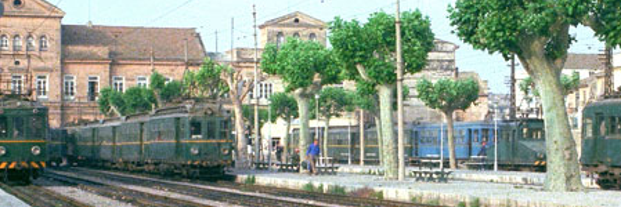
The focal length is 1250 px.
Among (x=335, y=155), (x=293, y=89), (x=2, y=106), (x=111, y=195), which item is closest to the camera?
(x=111, y=195)

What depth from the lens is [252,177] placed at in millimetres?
46686

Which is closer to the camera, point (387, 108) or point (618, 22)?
point (618, 22)

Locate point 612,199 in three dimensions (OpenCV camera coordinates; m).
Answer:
(6.53, 2.08, 27.08)

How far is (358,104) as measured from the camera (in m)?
78.4

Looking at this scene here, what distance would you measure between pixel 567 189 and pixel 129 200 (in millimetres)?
10891

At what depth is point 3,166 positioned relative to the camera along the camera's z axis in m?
40.9

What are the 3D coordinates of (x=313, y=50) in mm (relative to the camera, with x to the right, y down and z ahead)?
(129, -2449, 57528)

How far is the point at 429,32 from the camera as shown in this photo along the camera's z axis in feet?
151

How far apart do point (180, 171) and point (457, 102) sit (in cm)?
2386

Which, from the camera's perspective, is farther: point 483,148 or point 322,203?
point 483,148

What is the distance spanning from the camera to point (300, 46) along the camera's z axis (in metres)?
58.3

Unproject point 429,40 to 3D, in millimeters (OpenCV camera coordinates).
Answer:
(4396, -2325, 46165)

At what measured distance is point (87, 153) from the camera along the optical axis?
7097 centimetres

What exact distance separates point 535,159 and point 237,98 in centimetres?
1642

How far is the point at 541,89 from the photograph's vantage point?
31.0 meters

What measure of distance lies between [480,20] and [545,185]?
15.1ft

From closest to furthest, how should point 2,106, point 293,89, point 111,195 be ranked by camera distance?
point 111,195, point 2,106, point 293,89

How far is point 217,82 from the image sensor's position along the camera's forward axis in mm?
71619

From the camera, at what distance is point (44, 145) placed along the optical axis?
138 ft

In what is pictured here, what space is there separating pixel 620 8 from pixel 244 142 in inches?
1468

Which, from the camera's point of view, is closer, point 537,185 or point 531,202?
point 531,202

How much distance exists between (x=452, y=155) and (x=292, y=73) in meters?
8.41
